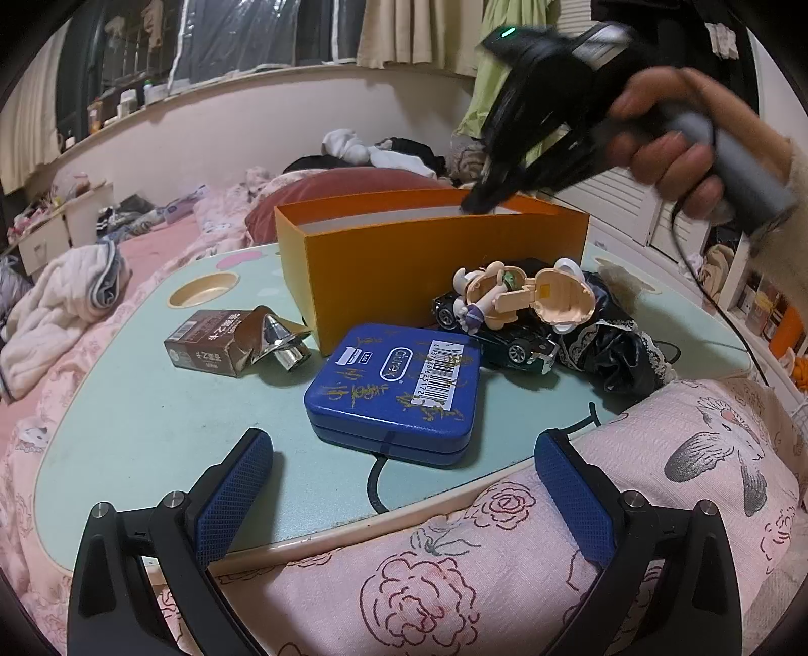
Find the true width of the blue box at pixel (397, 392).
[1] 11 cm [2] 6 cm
2
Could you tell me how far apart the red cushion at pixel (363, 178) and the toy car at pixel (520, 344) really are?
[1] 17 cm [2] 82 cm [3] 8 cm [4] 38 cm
4
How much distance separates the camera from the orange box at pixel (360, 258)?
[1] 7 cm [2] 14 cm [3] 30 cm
2
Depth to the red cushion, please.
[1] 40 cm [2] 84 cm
1
